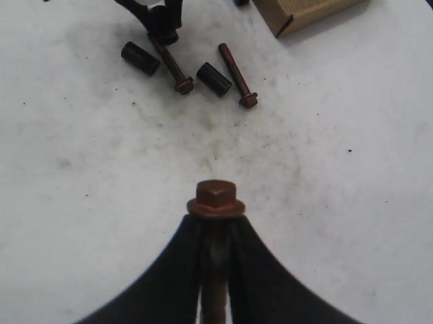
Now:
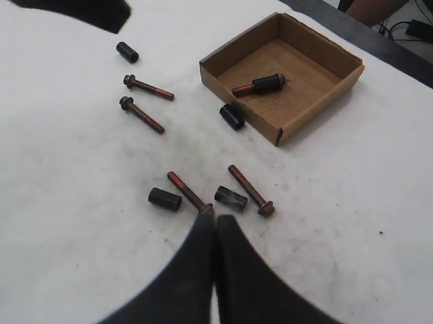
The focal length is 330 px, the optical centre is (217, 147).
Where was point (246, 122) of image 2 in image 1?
[251, 1]
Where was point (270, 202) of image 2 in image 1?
[255, 94]
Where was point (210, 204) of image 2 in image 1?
[191, 79]
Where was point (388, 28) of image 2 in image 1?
out of view
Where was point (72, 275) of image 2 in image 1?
[18, 112]
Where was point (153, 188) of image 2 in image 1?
[129, 42]
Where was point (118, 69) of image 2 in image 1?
out of view
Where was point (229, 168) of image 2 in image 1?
[220, 46]
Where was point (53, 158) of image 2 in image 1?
out of view
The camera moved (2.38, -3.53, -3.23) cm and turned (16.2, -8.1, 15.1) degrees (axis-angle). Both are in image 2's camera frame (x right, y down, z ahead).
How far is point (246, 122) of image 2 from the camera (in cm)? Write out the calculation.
Same point in image 1: (251, 1)
Lens distortion: small
With the camera's turn undone = (251, 1) rotated by (-16.2, 8.1, -15.1) degrees = (269, 91)
Parallax in y = 91 - 122 = -31 px
Pixels from centre = 91 - 147 = -56 px
Depth = (focal length * move down - pixels from centre * move ahead) / parallax = (330 * (-3.53) - (-56) * (-3.23)) / (-31) = (-1164.9 - 180.88) / (-31) = -1345.78 / (-31) = 43.4 cm
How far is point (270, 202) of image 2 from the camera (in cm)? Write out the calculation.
Same point in image 1: (255, 94)
Lens distortion: small
With the camera's turn undone = (255, 94) rotated by (-16.2, 8.1, -15.1) degrees = (299, 172)
Parallax in y = 172 - 202 = -30 px
Pixels from centre = 172 - 147 = 25 px
Depth = (focal length * move down - pixels from centre * move ahead) / parallax = (330 * (-3.53) - 25 * (-3.23)) / (-30) = (-1164.9 - (-80.75)) / (-30) = -1084.15 / (-30) = 36.1 cm
